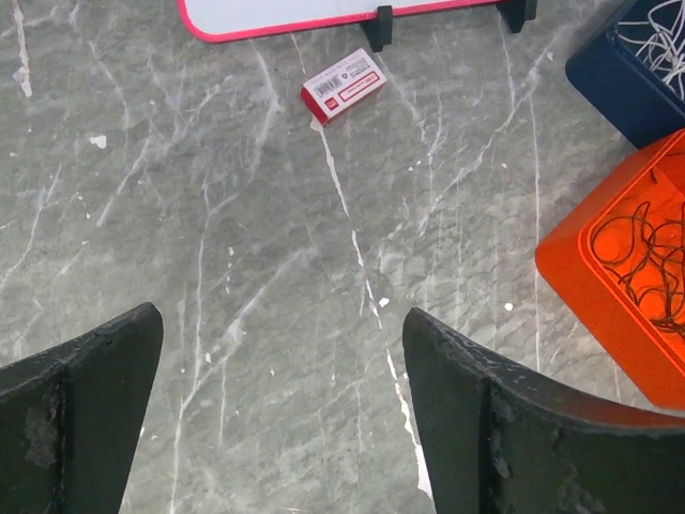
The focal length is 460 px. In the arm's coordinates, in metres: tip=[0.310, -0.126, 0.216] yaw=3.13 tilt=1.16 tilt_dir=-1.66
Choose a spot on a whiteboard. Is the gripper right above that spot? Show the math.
Whiteboard: pixel (219, 20)
Going straight down, the gripper lands at: (239, 354)
Error right in the image ~ -0.031 m
Error up in the image ~ 0.265 m
Image right, in the arm's axes = (cos(yaw), sin(yaw)) = (cos(3.13), sin(3.13)) = (-1.000, 0.012)
Image up, in the arm's axes = (-sin(yaw), cos(yaw)) = (-0.012, -1.000)
Move = error right * image right + error up * image up = -0.031 * (-1.000, 0.012) + 0.265 * (-0.012, -1.000) = (0.028, -0.265) m
Goal = tip + move = (0.310, -0.126) + (0.028, -0.265) = (0.338, -0.391) m
Length of the move = sqrt(0.028**2 + (-0.265)**2) = 0.266 m
Lined up (within 0.02 m)? 0.266 >= 0.02, so no
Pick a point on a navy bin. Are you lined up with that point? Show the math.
Navy bin: pixel (608, 72)
Going straight down, the gripper lands at: (239, 354)
Error right in the image ~ 0.326 m
Error up in the image ~ 0.264 m
Image right, in the arm's axes = (cos(yaw), sin(yaw)) = (cos(3.13), sin(3.13)) = (-1.000, 0.012)
Image up, in the arm's axes = (-sin(yaw), cos(yaw)) = (-0.012, -1.000)
Move = error right * image right + error up * image up = 0.326 * (-1.000, 0.012) + 0.264 * (-0.012, -1.000) = (-0.329, -0.260) m
Goal = tip + move = (0.310, -0.126) + (-0.329, -0.260) = (-0.019, -0.386) m
Length of the move = sqrt((-0.329)**2 + (-0.260)**2) = 0.419 m
Lined up (within 0.02 m)? 0.419 >= 0.02, so no
